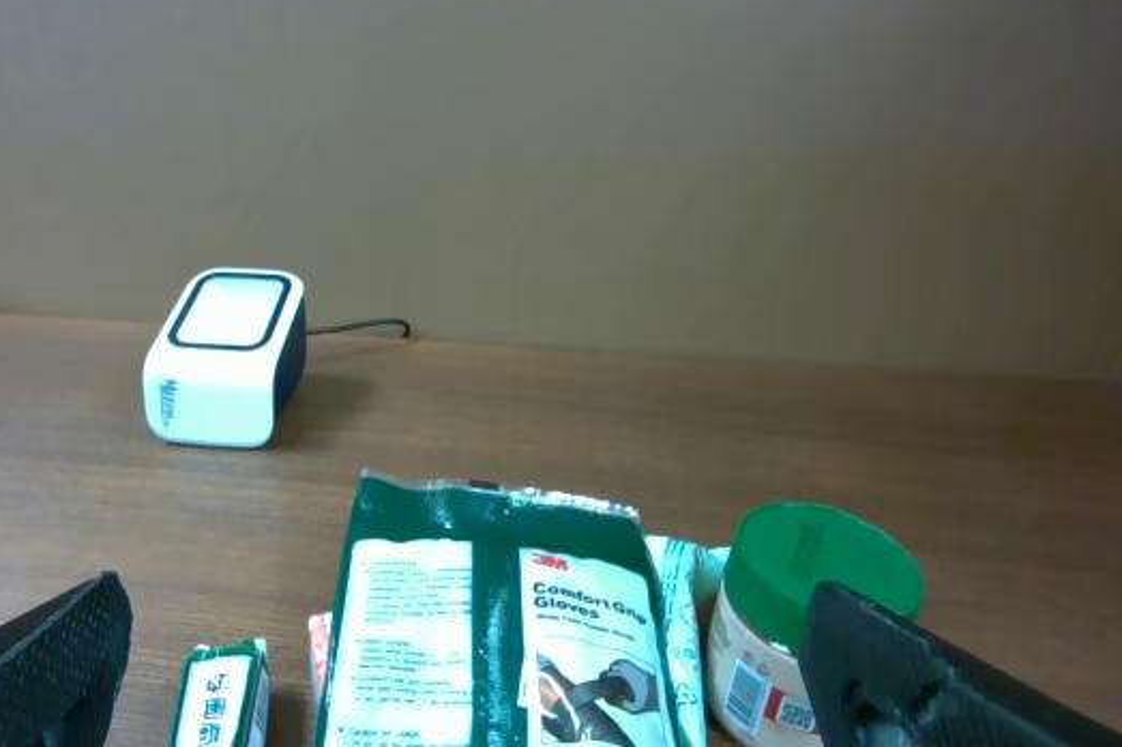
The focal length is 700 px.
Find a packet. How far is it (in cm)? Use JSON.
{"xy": [498, 649], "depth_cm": 25.6}
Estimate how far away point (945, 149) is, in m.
0.53
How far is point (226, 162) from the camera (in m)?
0.59
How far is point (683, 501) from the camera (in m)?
0.42
